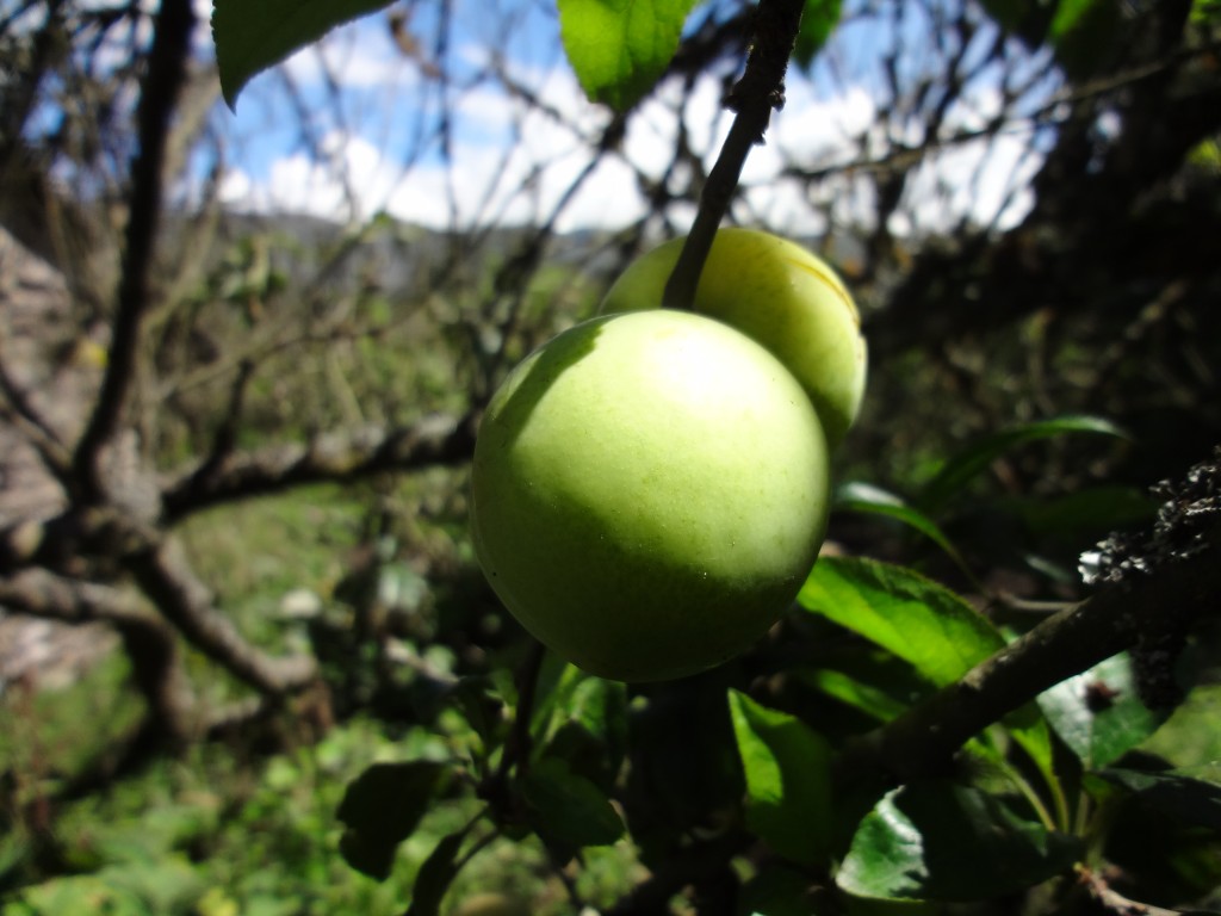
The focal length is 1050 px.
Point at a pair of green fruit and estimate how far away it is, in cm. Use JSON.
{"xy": [669, 459], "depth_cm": 14.3}
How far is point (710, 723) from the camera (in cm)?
21.5
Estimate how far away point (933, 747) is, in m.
0.165
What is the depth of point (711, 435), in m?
0.145
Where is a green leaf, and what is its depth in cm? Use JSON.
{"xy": [950, 848], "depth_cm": 16.1}
